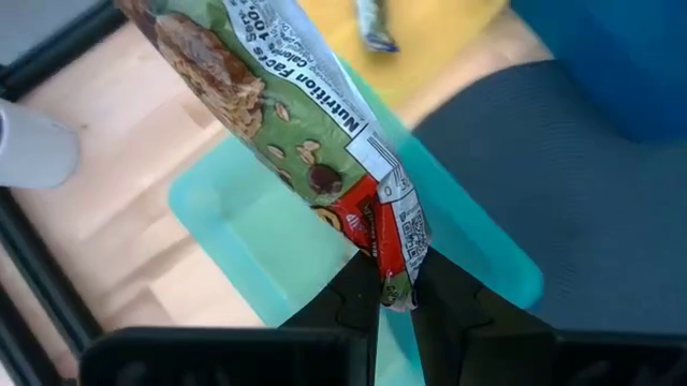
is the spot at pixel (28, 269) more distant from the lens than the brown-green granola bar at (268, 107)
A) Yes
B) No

A

